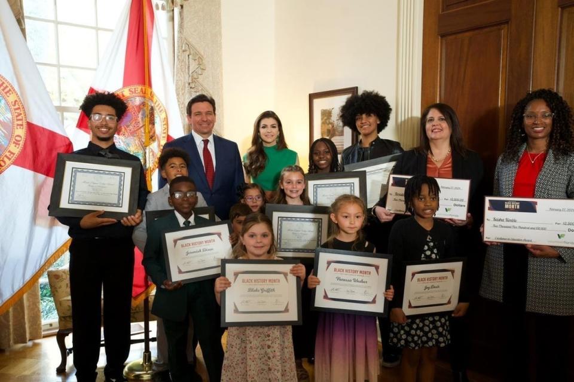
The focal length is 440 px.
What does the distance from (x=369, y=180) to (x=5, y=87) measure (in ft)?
8.43

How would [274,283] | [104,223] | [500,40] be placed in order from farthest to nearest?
[500,40], [104,223], [274,283]

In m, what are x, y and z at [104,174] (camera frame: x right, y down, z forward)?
(-1.12, -0.10, 2.69)

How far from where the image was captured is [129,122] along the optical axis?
11.5ft

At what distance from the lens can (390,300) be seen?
2395 mm

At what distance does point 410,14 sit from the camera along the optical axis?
3.75 m

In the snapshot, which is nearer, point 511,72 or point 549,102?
point 549,102

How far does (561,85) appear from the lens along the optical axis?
2.91m

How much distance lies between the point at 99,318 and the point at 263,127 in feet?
6.23

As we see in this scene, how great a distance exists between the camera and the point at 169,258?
246 centimetres

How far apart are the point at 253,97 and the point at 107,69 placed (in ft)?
7.08

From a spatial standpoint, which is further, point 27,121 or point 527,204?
point 27,121

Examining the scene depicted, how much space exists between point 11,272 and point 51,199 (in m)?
0.80

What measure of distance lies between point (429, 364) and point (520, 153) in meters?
1.39

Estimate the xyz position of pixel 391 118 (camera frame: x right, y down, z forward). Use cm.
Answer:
(97, -67, 405)

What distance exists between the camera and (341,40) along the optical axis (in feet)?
14.9

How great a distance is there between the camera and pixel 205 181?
3.36 metres

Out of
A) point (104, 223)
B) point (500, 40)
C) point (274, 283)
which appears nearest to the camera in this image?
point (274, 283)

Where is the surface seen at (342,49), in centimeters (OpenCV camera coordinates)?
(58, -146, 452)

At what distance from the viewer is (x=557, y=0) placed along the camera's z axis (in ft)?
9.49

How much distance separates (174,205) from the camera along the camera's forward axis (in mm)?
2625

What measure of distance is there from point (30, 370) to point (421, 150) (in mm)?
3513

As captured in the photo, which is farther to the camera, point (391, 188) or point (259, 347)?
point (391, 188)
